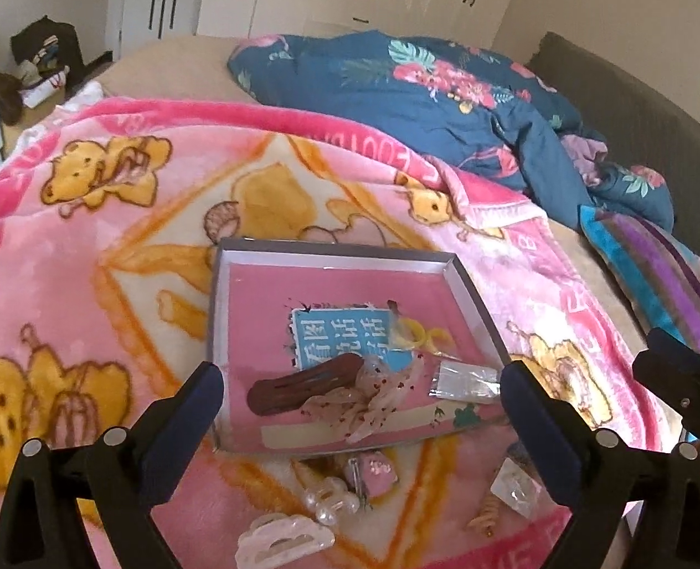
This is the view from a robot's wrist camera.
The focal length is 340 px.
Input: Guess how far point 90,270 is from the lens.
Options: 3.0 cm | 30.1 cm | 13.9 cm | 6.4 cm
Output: 30.1 cm
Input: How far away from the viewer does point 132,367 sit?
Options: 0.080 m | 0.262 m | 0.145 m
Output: 0.262 m
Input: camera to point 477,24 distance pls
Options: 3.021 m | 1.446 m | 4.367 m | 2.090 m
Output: 2.090 m
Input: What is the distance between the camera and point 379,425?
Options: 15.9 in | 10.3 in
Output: 10.3 in
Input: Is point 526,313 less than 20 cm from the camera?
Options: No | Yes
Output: No
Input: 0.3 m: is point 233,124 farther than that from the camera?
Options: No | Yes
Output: Yes
